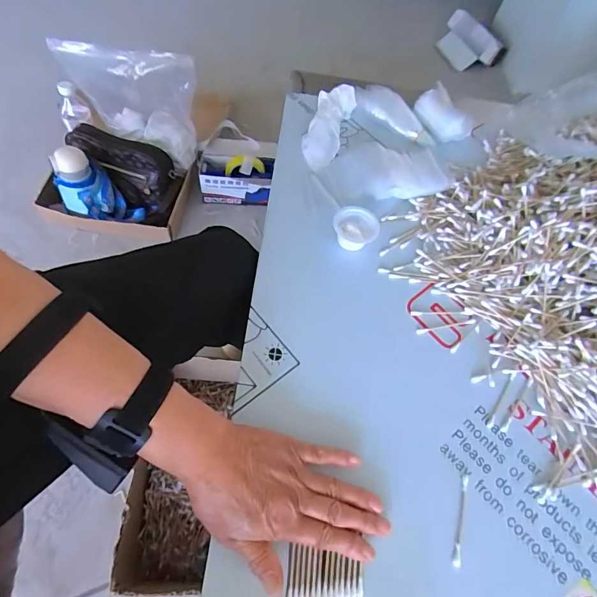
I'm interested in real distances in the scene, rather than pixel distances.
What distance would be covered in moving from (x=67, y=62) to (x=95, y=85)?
6.1 cm

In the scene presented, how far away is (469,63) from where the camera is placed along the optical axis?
1.458 meters

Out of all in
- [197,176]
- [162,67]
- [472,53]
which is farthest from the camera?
[472,53]

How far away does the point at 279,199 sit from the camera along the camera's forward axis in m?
0.520

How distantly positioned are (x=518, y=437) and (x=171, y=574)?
584mm

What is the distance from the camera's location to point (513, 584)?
0.326 m

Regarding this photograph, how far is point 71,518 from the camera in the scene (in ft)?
2.305

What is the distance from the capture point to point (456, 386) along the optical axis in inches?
15.99

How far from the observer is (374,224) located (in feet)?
1.527

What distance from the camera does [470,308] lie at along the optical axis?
445 millimetres

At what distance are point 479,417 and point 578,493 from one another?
10.6 centimetres

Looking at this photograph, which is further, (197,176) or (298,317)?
(197,176)

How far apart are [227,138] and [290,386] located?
89.3 cm

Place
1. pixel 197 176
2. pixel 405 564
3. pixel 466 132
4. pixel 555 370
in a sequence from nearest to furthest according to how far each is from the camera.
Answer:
pixel 405 564 < pixel 555 370 < pixel 466 132 < pixel 197 176

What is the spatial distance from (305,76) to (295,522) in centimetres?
63.2

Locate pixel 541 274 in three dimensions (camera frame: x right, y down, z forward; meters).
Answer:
(0.266, -0.026, 0.429)

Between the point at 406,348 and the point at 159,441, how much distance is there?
264 mm

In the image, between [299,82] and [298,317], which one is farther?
[299,82]

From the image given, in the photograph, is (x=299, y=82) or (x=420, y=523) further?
(x=299, y=82)

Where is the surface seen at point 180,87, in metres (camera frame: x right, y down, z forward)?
(-0.263, -0.472, 0.872)

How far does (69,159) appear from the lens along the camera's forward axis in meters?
0.830

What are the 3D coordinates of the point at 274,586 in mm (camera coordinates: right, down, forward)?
(-18, 216, 293)

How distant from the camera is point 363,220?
468 mm
